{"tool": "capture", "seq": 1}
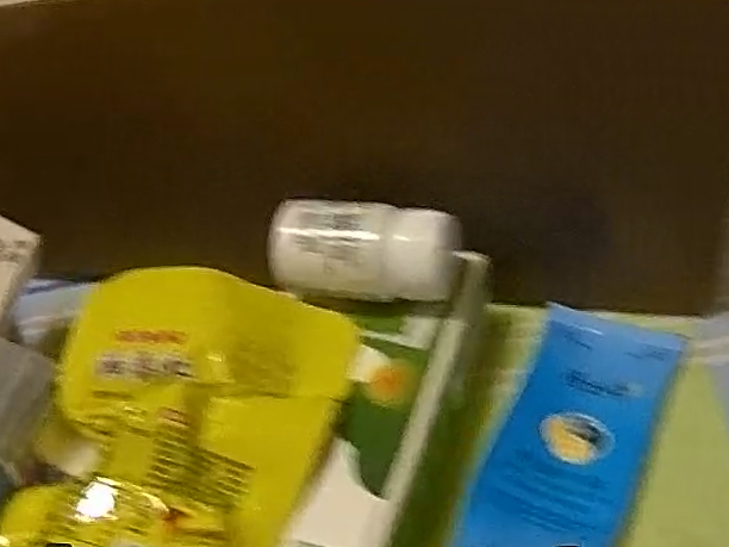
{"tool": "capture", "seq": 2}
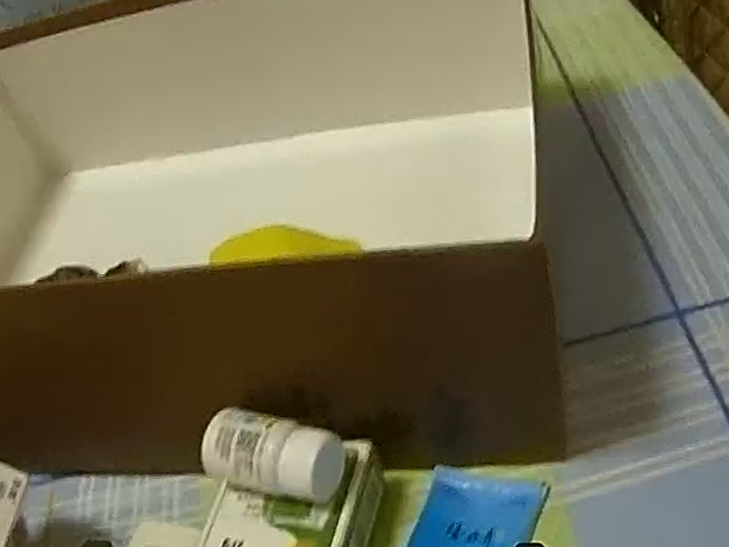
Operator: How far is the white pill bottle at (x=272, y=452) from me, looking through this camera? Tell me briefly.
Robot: Looks like 12.1 in.
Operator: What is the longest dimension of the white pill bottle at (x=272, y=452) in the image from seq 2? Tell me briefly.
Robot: around 2.0 in
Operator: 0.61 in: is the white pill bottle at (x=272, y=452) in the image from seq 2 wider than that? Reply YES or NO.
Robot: YES
